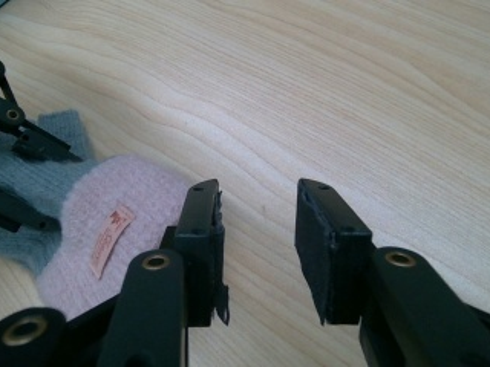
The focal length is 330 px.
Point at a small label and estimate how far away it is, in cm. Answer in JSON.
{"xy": [121, 217], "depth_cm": 14.5}
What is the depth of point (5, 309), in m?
0.17
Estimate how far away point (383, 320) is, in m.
0.07
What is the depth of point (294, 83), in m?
0.21
